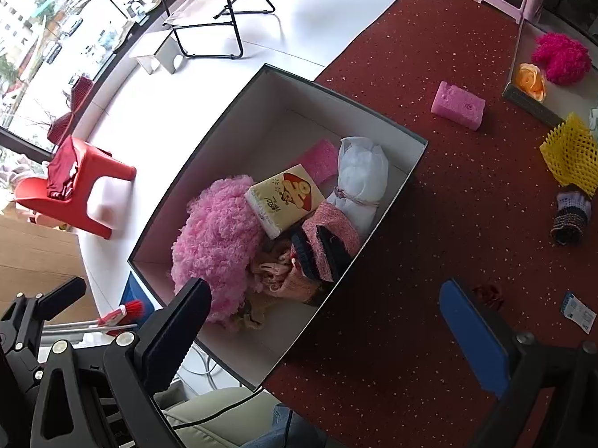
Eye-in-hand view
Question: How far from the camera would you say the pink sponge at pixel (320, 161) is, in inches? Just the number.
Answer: 12.7

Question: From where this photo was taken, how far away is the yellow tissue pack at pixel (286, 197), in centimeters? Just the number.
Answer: 27.0

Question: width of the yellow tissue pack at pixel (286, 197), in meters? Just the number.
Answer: 0.052

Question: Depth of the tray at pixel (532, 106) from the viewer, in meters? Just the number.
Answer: 0.294

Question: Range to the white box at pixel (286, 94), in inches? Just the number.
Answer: 12.9

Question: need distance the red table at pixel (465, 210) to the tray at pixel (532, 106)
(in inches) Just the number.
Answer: 7.8

